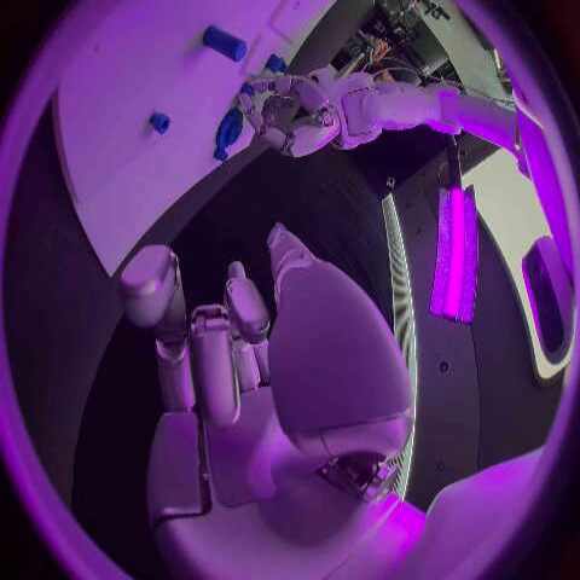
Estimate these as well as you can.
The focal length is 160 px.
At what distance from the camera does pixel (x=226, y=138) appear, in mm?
About 224 mm from the camera.
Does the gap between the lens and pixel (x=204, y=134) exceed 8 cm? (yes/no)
yes
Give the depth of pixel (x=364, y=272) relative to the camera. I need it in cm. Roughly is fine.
I'd say 148 cm.
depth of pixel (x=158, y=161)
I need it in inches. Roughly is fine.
Pixel (x=158, y=161) sits about 5 in away.
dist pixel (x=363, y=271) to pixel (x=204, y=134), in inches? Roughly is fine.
It's about 61 in.
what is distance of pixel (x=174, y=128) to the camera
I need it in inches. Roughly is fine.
I'd say 5 in.
